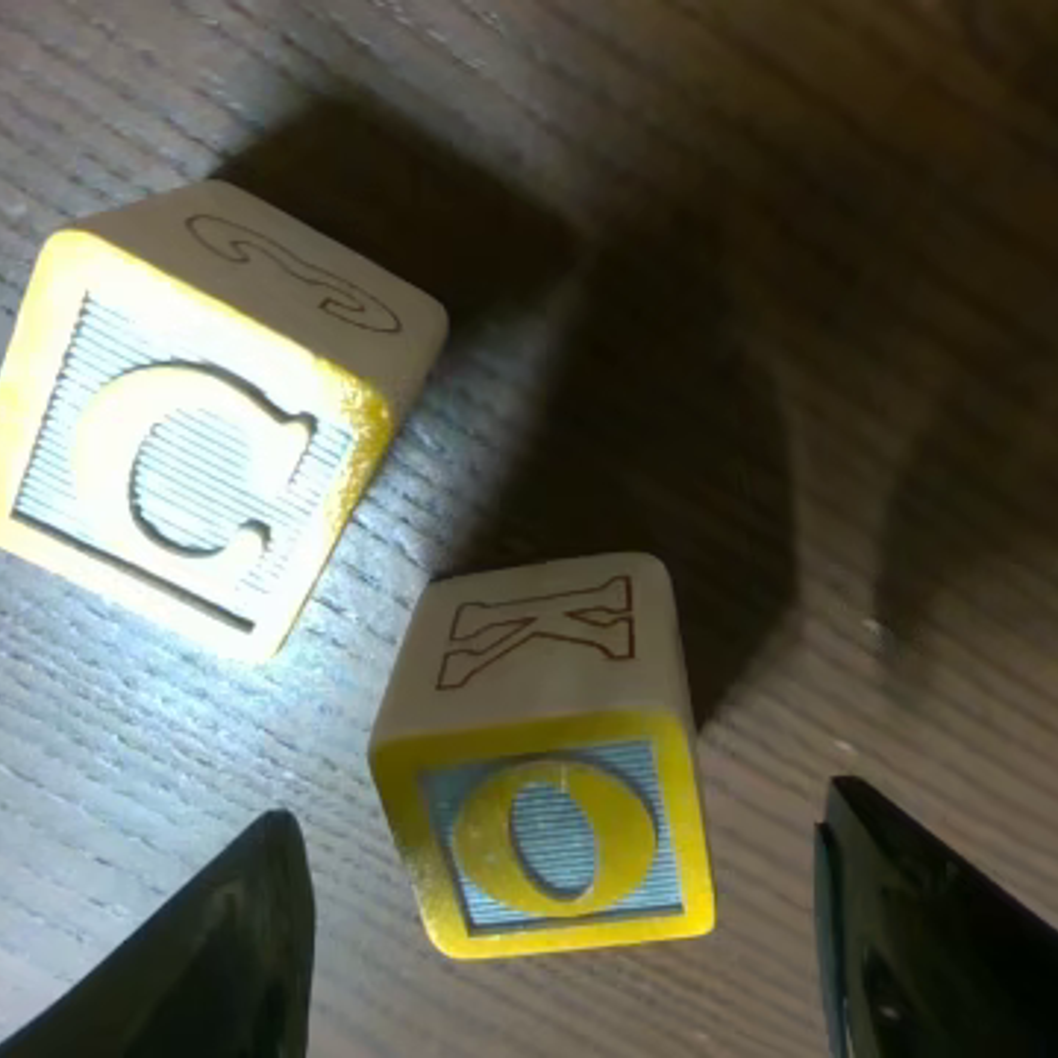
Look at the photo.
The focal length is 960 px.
How wide is the yellow cube @ (224, 351), for grasping purposes?
A) 0.015 m
B) 0.007 m
C) 0.029 m
D) 0.004 m
C) 0.029 m
